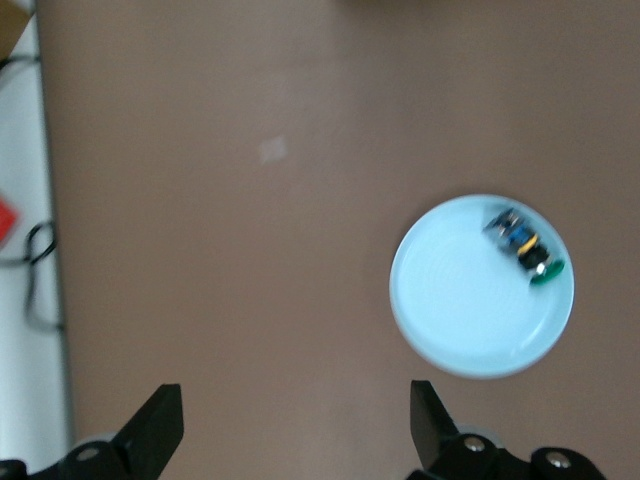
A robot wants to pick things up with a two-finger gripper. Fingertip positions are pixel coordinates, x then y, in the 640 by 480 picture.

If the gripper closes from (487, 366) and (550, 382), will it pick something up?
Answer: No

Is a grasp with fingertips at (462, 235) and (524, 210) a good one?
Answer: No

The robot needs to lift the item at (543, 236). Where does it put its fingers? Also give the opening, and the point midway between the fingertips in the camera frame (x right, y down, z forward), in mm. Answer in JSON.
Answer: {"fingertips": [[484, 254], [501, 191]], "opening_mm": 69, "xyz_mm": [180, -23, 409]}

